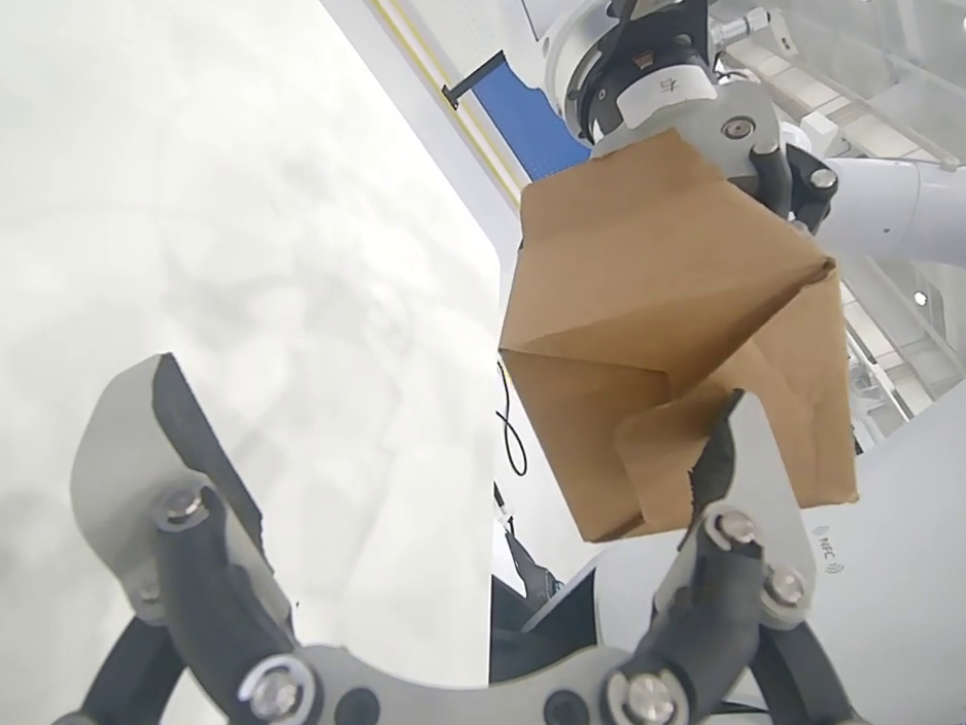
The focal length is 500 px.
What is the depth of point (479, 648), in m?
0.357
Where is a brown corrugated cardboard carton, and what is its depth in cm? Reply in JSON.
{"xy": [662, 291], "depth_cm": 11.9}
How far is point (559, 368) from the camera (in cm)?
13.2
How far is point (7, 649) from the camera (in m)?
0.148
